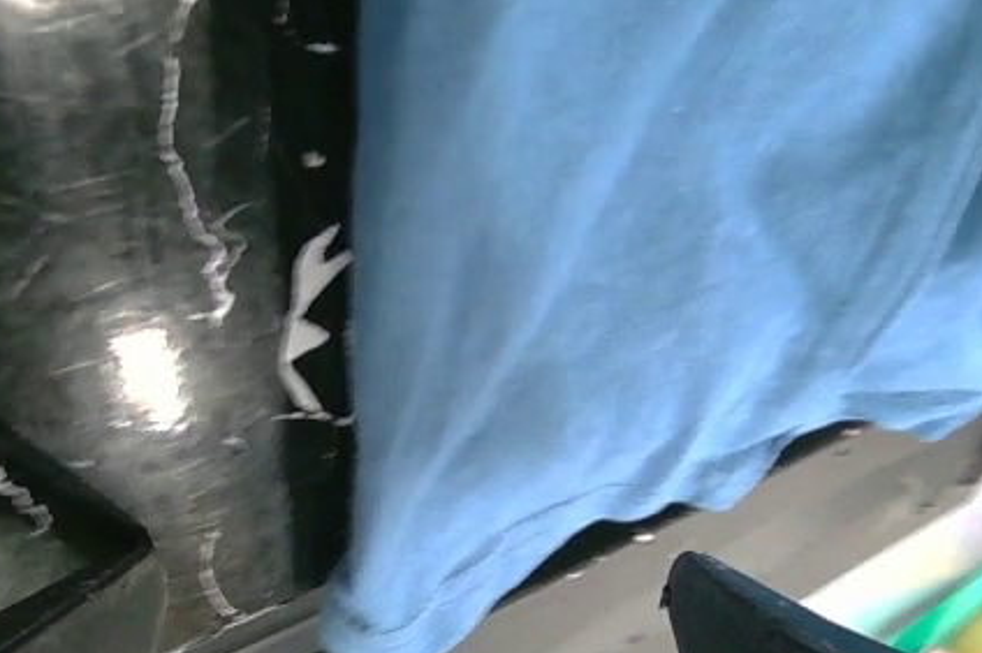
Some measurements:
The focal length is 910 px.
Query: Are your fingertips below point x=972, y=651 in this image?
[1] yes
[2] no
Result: 2
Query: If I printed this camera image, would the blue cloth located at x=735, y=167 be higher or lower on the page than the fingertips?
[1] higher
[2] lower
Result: 1
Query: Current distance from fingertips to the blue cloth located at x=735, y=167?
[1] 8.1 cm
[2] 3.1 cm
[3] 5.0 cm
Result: 1
